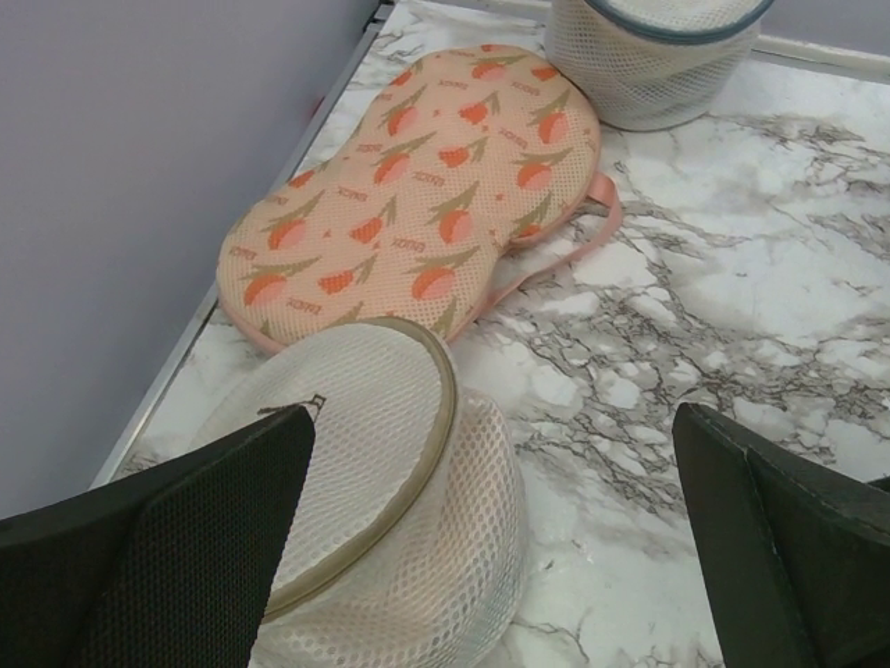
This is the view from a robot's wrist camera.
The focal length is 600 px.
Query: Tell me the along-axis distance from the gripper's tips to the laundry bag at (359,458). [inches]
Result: 1.8 inches more.
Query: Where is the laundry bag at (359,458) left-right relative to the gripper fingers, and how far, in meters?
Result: Estimate: 0.062 meters left.
